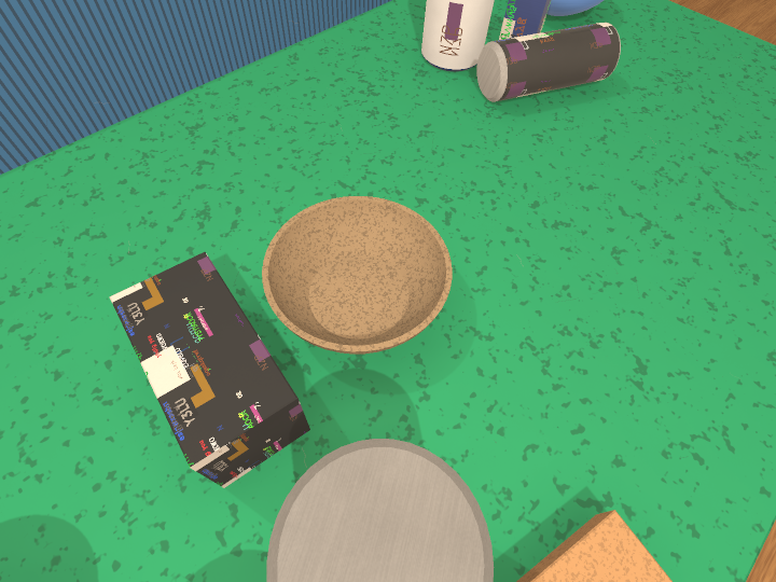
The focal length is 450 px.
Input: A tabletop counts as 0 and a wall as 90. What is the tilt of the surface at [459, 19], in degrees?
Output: 90
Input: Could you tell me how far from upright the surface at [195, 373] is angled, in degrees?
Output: 90
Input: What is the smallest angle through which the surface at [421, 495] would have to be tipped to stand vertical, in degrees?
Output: 90
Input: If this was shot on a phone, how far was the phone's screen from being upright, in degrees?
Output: 58
